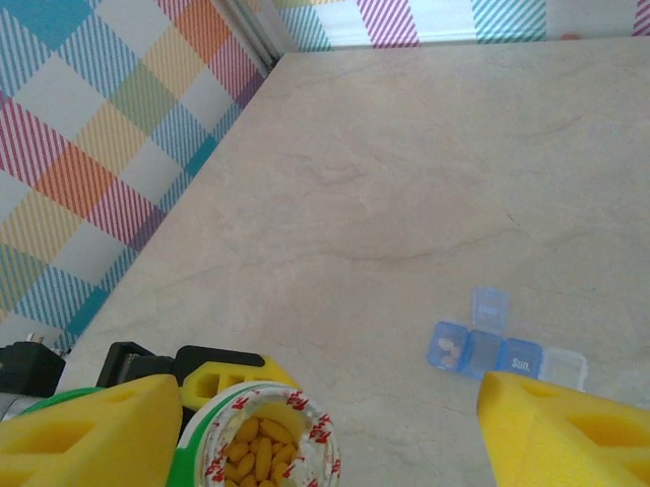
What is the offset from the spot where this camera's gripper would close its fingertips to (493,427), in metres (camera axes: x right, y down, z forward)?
(0.036, 0.005, -0.006)

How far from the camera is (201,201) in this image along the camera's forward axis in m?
0.65

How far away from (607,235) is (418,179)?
198 mm

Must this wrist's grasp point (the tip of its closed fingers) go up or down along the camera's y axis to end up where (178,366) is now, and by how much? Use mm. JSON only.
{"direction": "down", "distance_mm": 19}

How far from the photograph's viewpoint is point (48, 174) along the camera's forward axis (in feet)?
1.94

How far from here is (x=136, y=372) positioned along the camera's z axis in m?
0.18

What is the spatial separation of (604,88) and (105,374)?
518 mm

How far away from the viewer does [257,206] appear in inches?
22.88

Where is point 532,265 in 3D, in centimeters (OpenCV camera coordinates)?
(19.5, 1.9, 36.4)

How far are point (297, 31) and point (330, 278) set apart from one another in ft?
1.66

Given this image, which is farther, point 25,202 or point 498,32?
point 25,202

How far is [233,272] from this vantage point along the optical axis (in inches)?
21.10

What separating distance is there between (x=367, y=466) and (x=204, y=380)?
235 mm

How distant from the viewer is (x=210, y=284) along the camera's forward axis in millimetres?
544

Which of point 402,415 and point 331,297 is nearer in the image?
point 402,415

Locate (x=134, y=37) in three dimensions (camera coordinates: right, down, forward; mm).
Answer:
(-297, -333, 632)

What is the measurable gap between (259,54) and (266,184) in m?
0.36

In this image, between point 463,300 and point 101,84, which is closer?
point 463,300

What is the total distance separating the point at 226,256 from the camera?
0.56 m

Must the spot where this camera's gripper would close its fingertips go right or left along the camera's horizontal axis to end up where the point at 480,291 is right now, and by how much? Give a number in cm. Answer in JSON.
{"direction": "right", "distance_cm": 13.1}

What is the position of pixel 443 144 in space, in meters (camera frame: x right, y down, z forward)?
(0.149, -0.122, 0.482)

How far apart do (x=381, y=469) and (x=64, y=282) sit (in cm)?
58.0

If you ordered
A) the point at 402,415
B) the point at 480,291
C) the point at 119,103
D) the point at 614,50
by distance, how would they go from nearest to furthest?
1. the point at 480,291
2. the point at 402,415
3. the point at 614,50
4. the point at 119,103

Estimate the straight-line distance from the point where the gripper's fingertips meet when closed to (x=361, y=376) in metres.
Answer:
0.31

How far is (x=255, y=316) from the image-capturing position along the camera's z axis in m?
0.48

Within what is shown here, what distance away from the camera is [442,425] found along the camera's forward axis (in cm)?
33.2

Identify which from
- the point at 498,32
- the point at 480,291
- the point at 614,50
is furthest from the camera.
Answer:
the point at 498,32
